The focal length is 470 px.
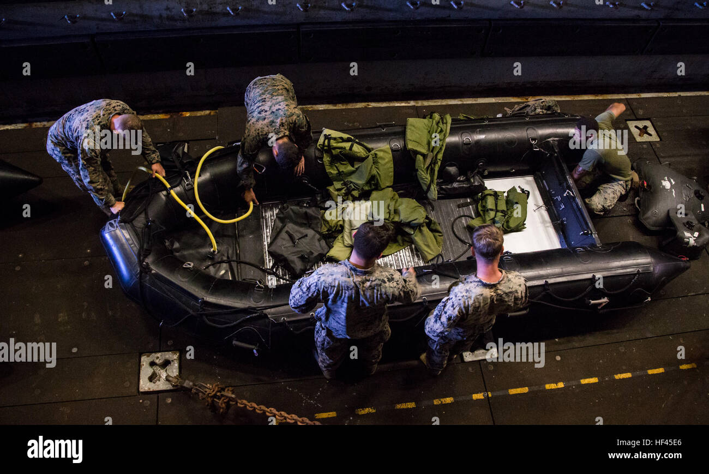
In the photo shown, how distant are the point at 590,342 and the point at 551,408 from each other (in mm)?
599

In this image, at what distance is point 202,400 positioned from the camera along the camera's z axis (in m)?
3.11

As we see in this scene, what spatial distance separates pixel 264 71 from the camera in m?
4.19

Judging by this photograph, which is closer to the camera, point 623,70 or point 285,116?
point 285,116

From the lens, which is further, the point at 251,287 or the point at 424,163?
the point at 424,163

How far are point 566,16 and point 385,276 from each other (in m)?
3.30

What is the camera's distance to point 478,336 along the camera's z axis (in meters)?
3.18

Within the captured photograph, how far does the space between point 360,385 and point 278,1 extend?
305 centimetres

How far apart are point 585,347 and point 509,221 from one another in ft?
3.47

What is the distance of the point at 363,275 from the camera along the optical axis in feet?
7.54

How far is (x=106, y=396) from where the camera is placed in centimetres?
311

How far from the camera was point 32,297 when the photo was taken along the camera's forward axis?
3.42 m

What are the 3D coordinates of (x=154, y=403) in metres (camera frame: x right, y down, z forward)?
(-1.32, 1.10, 3.10)

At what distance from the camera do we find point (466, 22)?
4059mm

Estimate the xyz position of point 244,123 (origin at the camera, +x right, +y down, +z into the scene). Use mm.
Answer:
(-1005, -1033, 4285)

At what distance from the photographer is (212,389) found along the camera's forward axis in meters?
2.90

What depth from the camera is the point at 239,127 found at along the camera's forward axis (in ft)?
14.0

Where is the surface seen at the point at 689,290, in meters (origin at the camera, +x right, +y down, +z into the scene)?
(2.62, 0.42, 3.69)

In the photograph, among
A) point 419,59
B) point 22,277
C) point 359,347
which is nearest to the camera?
point 359,347

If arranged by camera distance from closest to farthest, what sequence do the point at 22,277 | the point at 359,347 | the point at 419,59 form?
the point at 359,347
the point at 22,277
the point at 419,59

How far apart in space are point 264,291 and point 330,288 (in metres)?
0.82

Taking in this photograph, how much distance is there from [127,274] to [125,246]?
18cm

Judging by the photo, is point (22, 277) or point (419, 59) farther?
point (419, 59)
